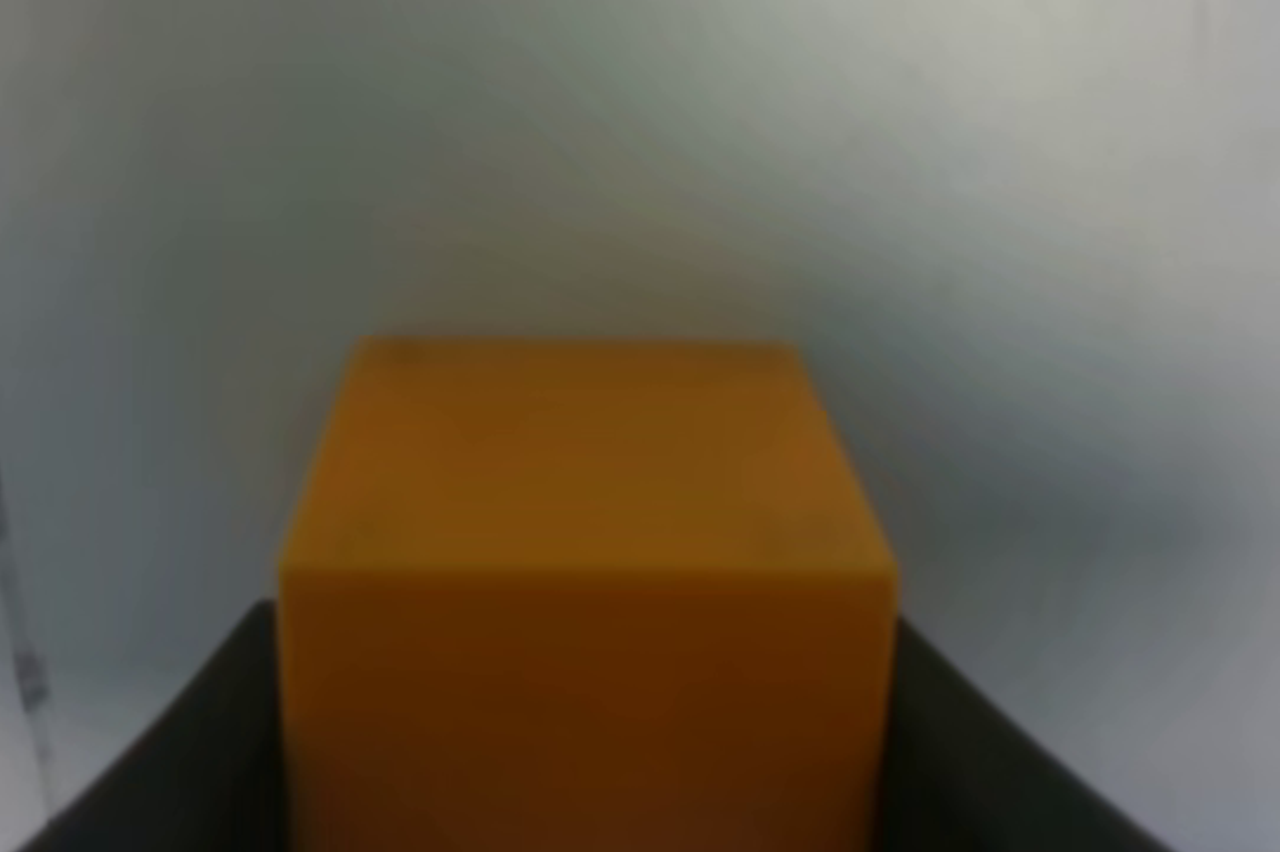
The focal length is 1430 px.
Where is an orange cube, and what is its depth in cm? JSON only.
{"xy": [584, 603], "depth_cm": 9.5}
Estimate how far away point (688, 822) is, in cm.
9.9
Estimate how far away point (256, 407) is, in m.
0.13
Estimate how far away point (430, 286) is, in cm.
12.9
